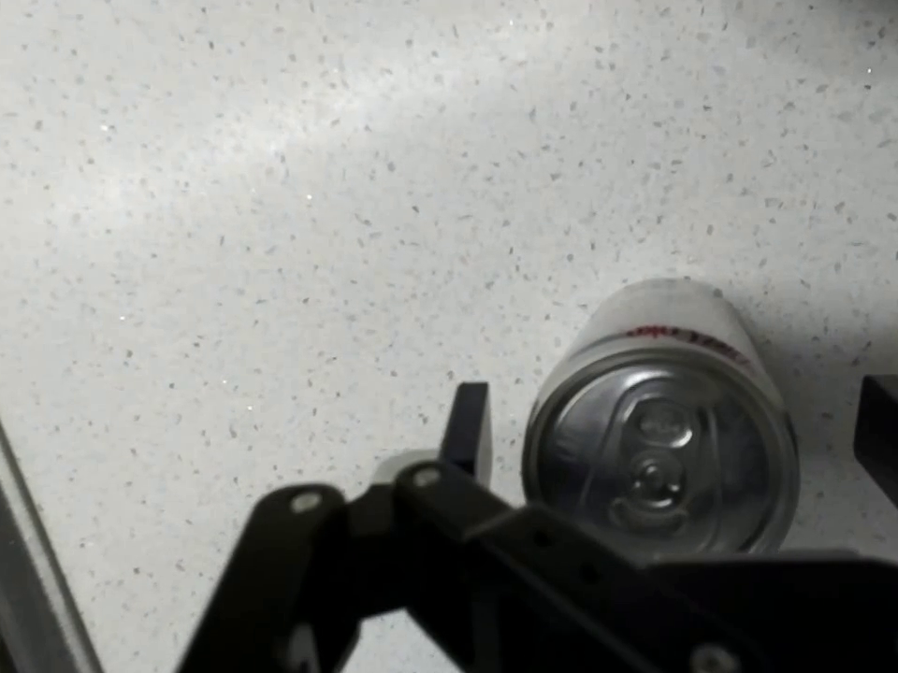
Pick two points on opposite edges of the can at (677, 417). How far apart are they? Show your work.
Physical span ≈ 5.5 cm
Edge pixels: (527, 430), (784, 408)
Apparent span = √((784 - 527)² + (430 - 408)²) = 258 px
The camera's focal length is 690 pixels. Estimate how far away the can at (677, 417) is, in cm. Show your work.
Distance = focal length · physical span / apparent span = 690 · 5.5 / 258 = 14.7 cm
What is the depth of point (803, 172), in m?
0.218
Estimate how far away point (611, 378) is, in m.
0.145
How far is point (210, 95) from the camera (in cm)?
24.9
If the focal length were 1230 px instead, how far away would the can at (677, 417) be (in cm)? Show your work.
Distance = focal length · physical span / apparent span = 1230 · 5.5 / 258 = 26.2 cm
